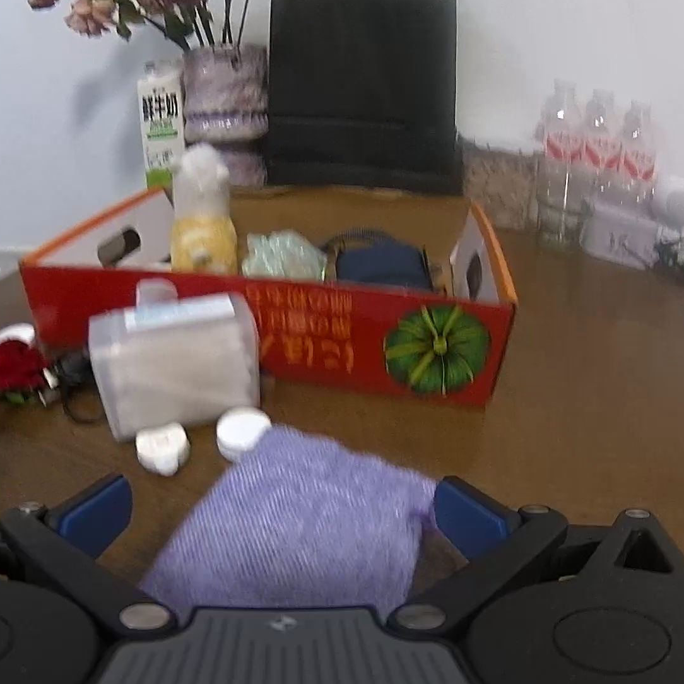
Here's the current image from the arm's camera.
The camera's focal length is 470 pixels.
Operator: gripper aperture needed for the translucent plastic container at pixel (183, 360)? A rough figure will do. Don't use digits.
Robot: eight centimetres
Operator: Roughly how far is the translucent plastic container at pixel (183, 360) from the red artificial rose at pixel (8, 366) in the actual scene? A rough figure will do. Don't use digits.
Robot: fourteen centimetres
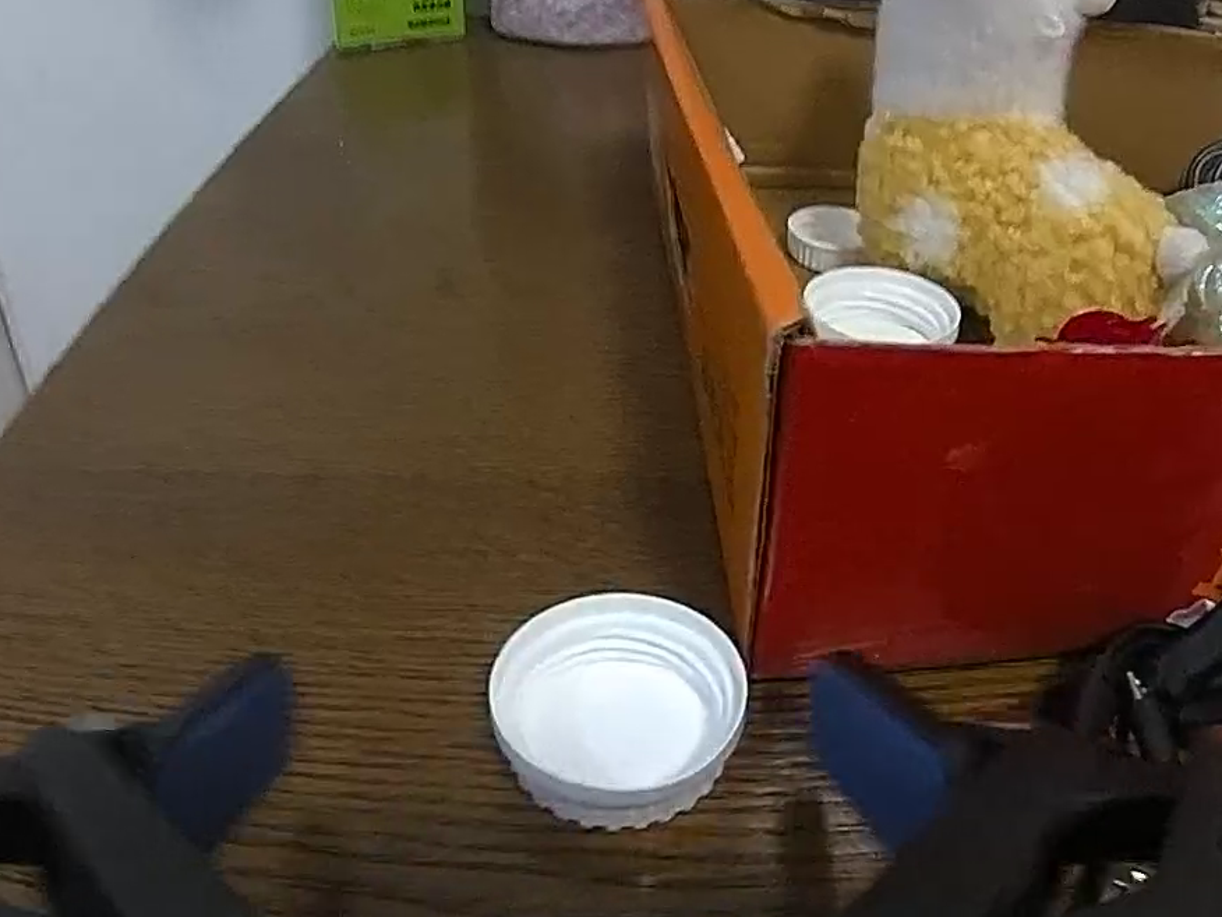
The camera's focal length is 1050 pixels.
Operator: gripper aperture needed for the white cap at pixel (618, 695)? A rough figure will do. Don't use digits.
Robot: four centimetres
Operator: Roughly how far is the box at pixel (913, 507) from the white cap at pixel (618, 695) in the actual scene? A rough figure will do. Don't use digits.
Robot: five centimetres
